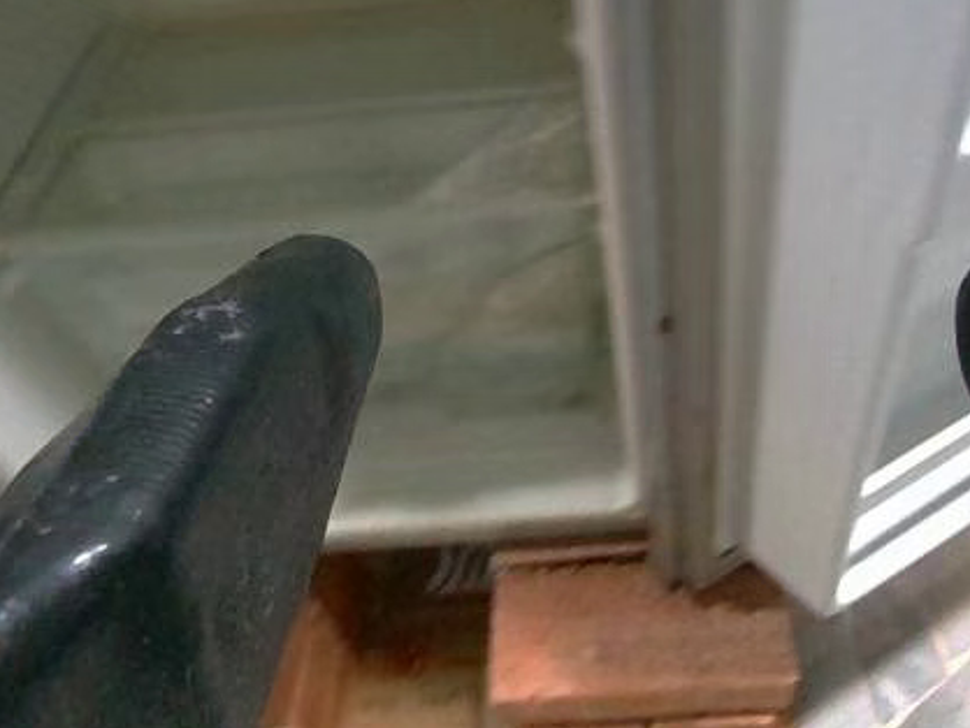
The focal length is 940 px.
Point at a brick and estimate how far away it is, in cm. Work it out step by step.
Pixel: (590, 641)
Opposite edges: (490, 649), (791, 632)
Size in pixels = sqrt((791 - 490)**2 + (649 - 632)**2) = 301 px
Real size ~ 20.7 cm
Depth = focal length * real size / size in pixels = 940 * 20.7 / 301 = 64.6 cm
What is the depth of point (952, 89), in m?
0.288
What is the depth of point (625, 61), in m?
0.341
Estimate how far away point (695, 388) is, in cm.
47.9
